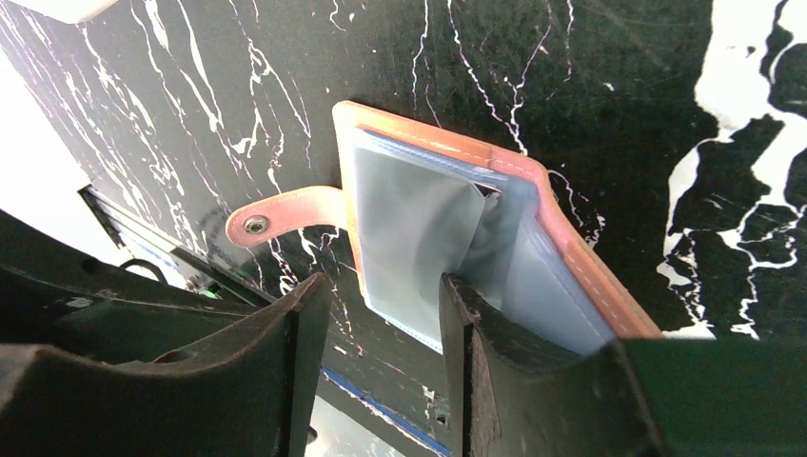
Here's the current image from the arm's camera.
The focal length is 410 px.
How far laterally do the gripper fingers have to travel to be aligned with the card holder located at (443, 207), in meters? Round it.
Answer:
Looks like 0.02 meters right.
